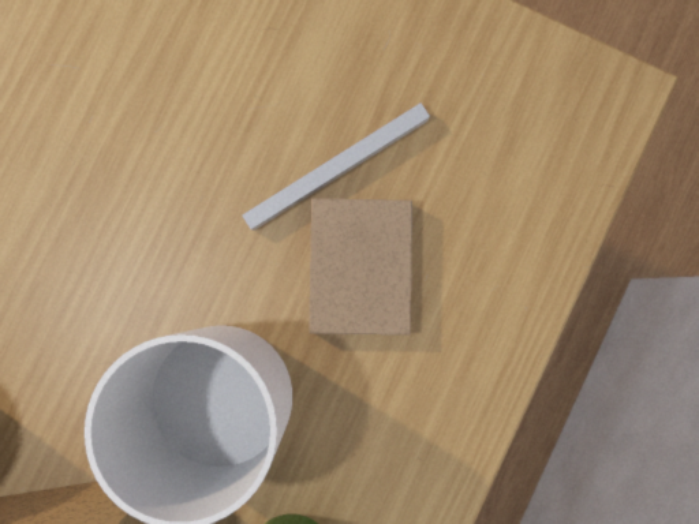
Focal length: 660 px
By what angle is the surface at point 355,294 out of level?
0 degrees.

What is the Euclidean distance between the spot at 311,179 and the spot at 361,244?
4.9 cm.

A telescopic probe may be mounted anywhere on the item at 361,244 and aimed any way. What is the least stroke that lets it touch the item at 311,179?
0.4 cm.

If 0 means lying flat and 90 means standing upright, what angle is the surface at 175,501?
90 degrees.

